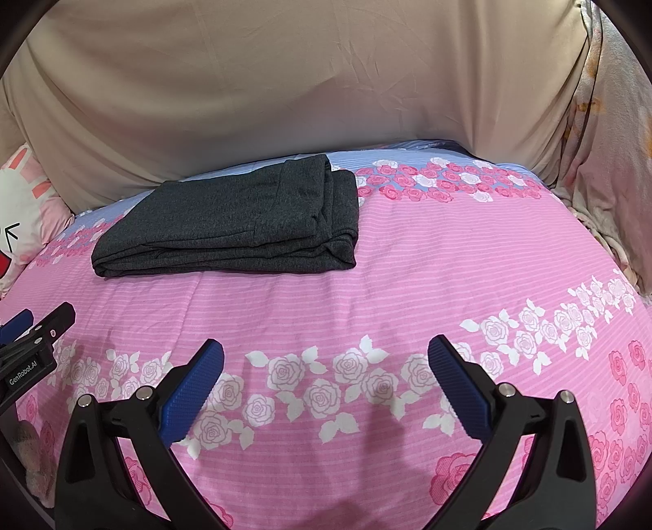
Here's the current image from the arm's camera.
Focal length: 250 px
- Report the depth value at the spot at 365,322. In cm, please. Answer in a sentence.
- The spot at 365,322 has a depth from the camera of 15.0 centimeters.
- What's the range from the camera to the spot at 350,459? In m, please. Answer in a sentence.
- The z-distance from the camera to the spot at 350,459 is 0.091 meters.
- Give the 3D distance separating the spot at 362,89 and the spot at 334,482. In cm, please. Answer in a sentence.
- The real-world distance between the spot at 362,89 and the spot at 334,482 is approximately 40.1 centimeters.
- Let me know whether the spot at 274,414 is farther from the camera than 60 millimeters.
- yep
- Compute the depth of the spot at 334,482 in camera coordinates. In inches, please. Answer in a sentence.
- In camera coordinates, the spot at 334,482 has a depth of 3.2 inches.
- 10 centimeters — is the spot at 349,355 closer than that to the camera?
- nope
